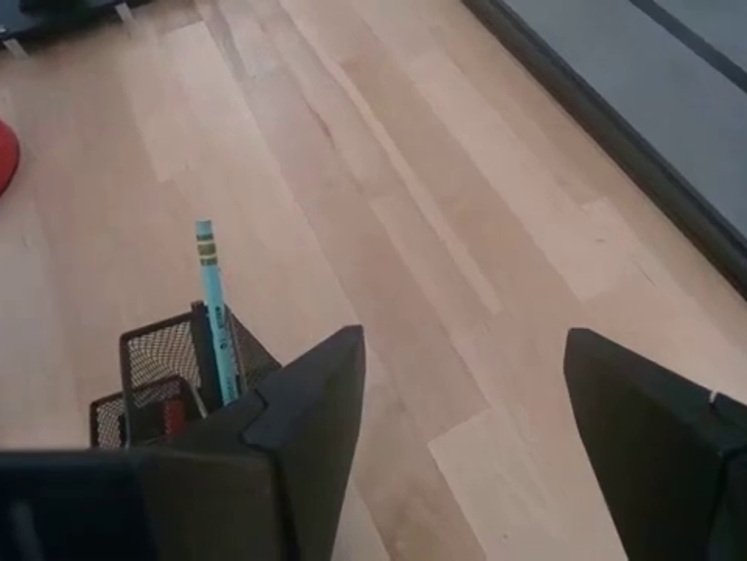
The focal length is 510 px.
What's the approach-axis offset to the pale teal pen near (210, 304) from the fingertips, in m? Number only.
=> 0.126
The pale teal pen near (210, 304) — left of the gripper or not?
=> yes
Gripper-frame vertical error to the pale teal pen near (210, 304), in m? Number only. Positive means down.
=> 0.040
